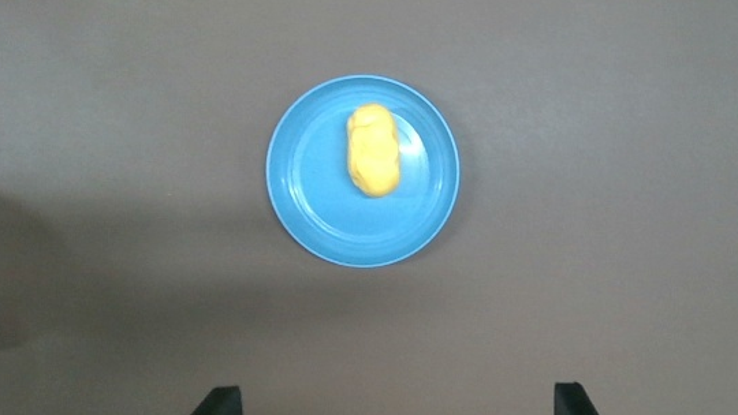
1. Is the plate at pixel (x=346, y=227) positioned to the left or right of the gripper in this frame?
left
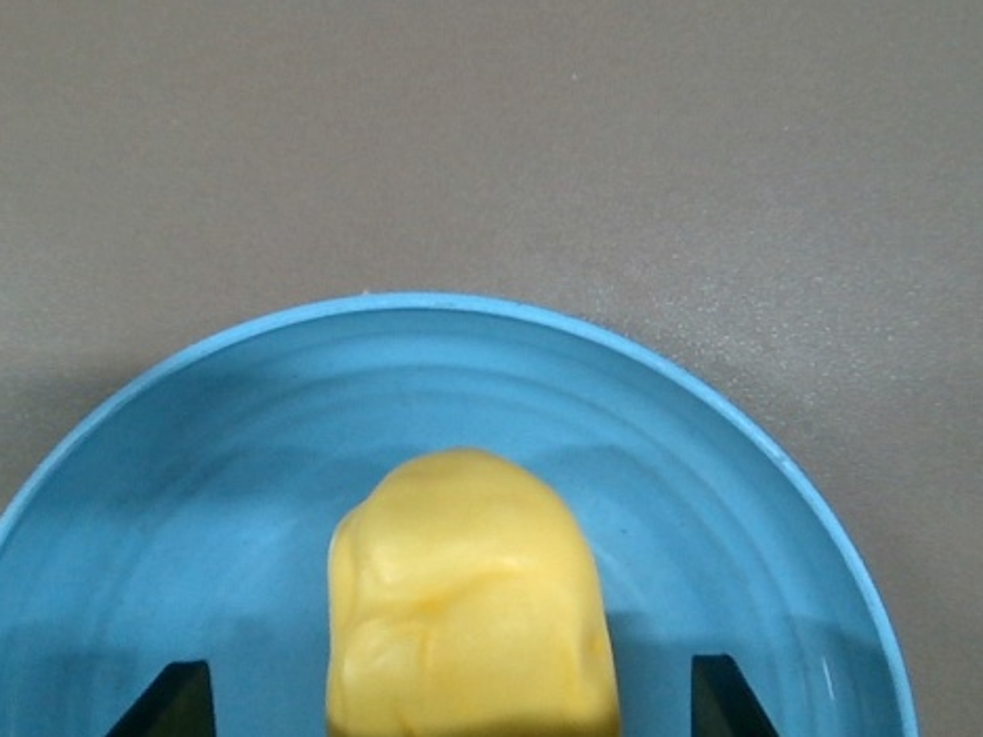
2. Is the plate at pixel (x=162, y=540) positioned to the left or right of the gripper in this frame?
left
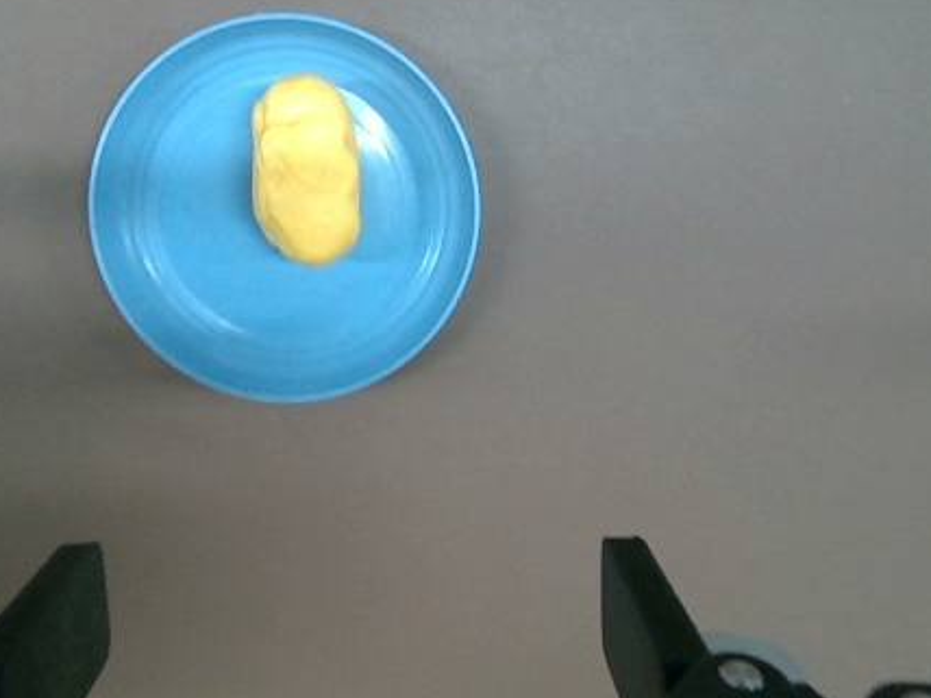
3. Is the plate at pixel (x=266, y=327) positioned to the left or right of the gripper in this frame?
left
